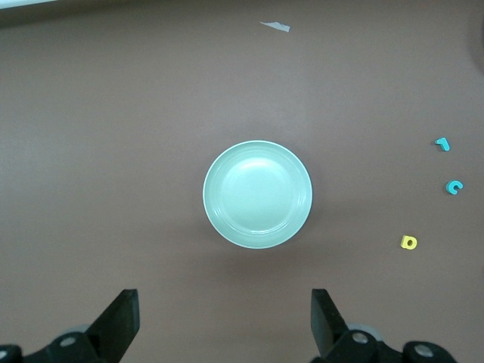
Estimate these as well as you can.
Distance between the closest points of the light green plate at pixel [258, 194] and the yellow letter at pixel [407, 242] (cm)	18.5
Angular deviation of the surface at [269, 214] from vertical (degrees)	89
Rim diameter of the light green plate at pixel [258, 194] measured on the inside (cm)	18.2
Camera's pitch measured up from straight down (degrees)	6
